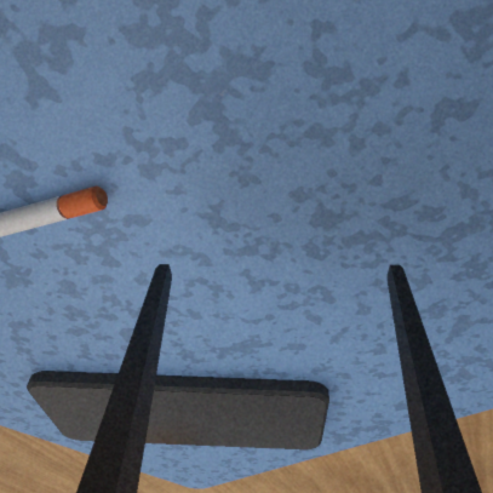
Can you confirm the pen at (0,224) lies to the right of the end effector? no
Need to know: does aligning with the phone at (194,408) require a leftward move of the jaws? yes
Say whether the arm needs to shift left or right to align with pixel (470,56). right
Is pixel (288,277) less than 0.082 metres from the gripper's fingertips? yes
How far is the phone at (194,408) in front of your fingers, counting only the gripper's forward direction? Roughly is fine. about 0.02 metres
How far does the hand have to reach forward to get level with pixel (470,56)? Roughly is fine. about 0.03 metres
